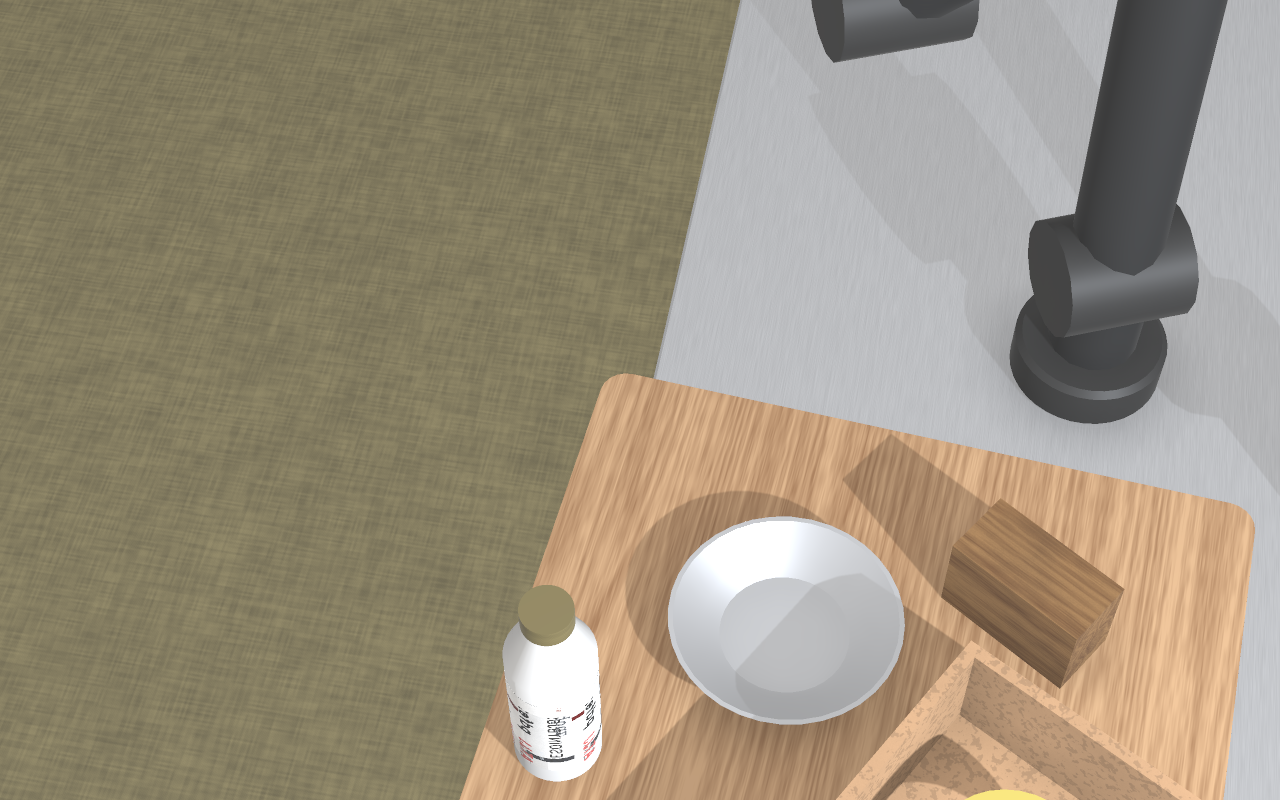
<question>the depth at the bottle seen at (553, 686), in centimeters?</question>
<answer>~112 centimeters</answer>
<question>the depth at the block seen at (1030, 592), in centimeters?</question>
<answer>~121 centimeters</answer>
<question>the depth at the plate seen at (786, 620), in centimeters?</question>
<answer>~126 centimeters</answer>
<question>the depth at pixel (576, 301), in centimeters?</question>
<answer>~245 centimeters</answer>
<question>the depth at pixel (186, 725), in centimeters?</question>
<answer>~214 centimeters</answer>
<question>the depth at pixel (129, 125), in centimeters?</question>
<answer>~262 centimeters</answer>
<question>What depth would a depth sensor at the camera report for pixel (481, 711), in centimeters?</question>
<answer>~214 centimeters</answer>
